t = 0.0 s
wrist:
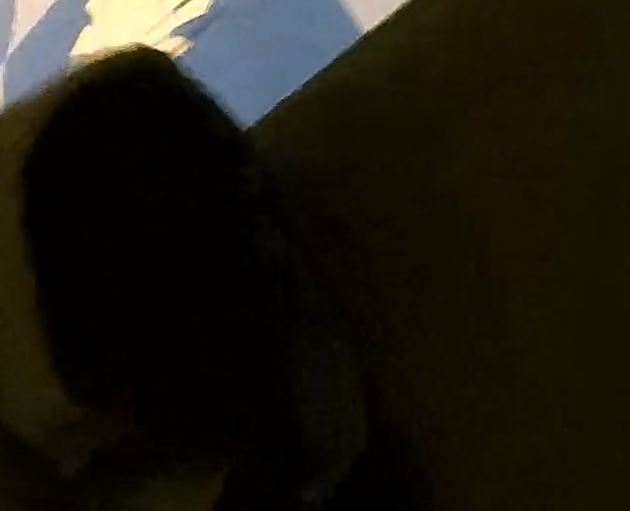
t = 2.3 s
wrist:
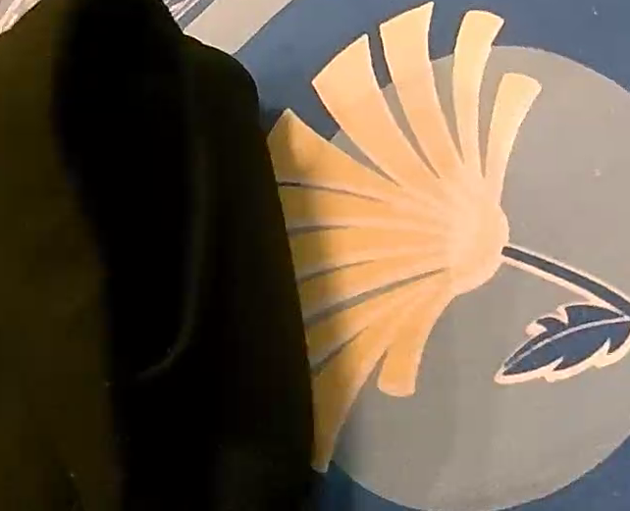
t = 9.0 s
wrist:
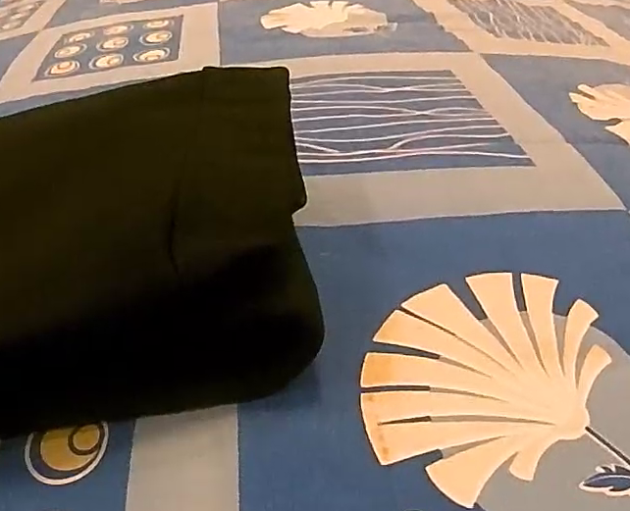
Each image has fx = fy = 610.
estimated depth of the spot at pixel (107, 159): 0.239 m
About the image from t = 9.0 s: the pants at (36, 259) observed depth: 0.198 m
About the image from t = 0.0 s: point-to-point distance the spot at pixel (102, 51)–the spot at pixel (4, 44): 0.189 m
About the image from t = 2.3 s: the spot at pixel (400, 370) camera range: 0.125 m
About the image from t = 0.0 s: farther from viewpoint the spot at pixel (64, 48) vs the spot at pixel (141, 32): The spot at pixel (64, 48)
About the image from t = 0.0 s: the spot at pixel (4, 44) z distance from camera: 0.414 m
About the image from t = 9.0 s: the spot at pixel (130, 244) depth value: 0.198 m
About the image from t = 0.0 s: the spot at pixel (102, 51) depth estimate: 0.292 m
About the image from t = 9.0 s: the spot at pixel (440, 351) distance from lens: 0.239 m
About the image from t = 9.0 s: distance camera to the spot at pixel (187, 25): 0.614 m
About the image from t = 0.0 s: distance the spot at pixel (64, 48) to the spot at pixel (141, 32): 0.088 m
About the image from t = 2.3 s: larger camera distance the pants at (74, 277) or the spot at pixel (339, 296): The spot at pixel (339, 296)
